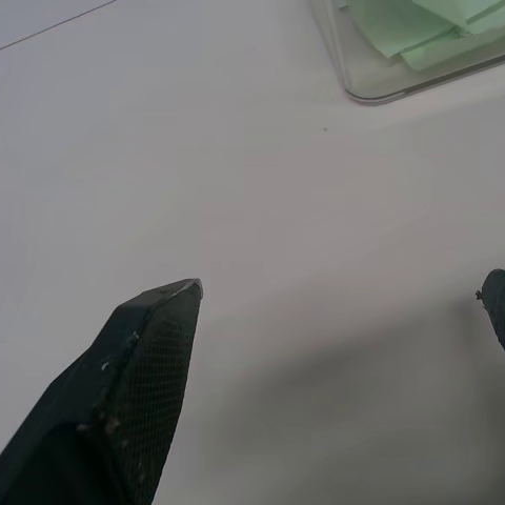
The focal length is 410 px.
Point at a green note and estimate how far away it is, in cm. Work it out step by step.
Location: (397, 25)
Opposite edges: (359, 28), (455, 28)
Apparent size = 455 − 359 = 96 px
Physical size ≈ 3.9 cm
Distance from the camera = focal length × physical size / apparent size = 410 × 3.9 / 96 = 16.7 cm
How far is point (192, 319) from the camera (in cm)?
9.4
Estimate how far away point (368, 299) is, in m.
0.124
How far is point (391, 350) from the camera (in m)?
0.112
